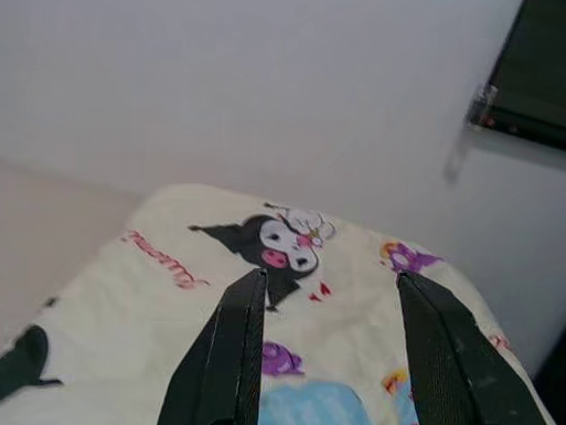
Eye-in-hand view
In this picture, how far from the camera is point [404, 11]?
Options: 71 inches | 33 inches
33 inches
dist point [374, 34] to point [404, 11]?
Options: 3 inches | 5 inches | 1 inch | 11 inches
3 inches
how far between point [546, 338] and point [180, 263]
Options: 15 inches | 23 inches | 34 inches
34 inches
